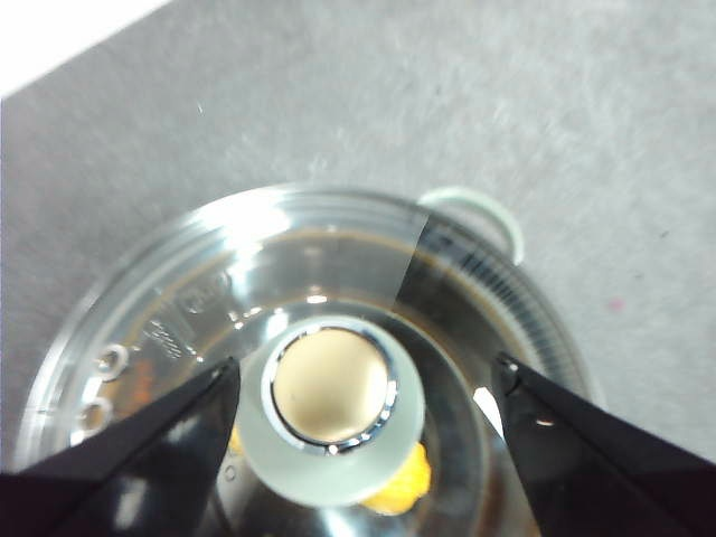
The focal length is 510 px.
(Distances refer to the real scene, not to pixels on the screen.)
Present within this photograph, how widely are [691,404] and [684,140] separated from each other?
0.856 ft

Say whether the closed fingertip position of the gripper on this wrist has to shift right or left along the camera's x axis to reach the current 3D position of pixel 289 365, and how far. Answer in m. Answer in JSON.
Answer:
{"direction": "left", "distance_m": 0.027}

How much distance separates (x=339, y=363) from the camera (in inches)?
6.96

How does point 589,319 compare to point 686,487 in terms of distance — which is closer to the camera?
point 686,487

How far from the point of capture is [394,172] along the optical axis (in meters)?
0.454

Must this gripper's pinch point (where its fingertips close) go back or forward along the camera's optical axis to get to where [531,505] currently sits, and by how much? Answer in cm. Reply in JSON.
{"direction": "back", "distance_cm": 2.2}

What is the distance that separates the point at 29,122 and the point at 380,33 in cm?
34.5

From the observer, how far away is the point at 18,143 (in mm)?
443

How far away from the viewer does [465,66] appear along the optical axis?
0.520 m

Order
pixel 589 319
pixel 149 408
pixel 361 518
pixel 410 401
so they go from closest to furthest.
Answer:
pixel 149 408, pixel 410 401, pixel 361 518, pixel 589 319

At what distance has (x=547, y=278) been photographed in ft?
1.363

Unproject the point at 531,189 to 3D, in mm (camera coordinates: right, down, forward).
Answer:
(148, -71, 455)

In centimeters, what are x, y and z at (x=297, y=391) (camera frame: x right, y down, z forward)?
(-2.3, 4.1, 17.2)

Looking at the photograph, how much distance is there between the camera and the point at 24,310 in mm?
377

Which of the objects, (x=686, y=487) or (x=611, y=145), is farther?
(x=611, y=145)

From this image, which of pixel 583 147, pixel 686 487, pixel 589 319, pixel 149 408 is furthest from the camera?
pixel 583 147

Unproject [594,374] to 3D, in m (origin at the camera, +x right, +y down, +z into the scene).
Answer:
(0.170, 0.078, 0.381)

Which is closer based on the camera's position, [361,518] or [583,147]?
[361,518]

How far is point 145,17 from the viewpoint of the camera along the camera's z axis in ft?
1.711

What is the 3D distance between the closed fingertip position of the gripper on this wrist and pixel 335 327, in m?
0.052

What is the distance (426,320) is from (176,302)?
0.143m

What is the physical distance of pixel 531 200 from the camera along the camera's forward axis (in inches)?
17.69

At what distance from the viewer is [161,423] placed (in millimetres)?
94

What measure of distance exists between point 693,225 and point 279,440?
423mm

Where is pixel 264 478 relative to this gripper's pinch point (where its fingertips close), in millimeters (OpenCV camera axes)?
(-37, 49, 52)

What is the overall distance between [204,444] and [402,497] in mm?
177

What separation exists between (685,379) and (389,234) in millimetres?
269
